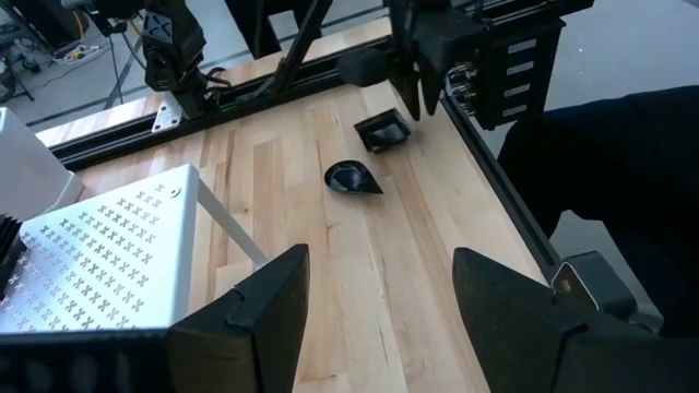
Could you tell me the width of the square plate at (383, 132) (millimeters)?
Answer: 61
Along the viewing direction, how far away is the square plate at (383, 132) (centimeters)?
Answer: 46
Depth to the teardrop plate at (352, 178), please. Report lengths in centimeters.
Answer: 42
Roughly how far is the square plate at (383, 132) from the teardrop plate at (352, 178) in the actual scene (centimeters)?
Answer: 8
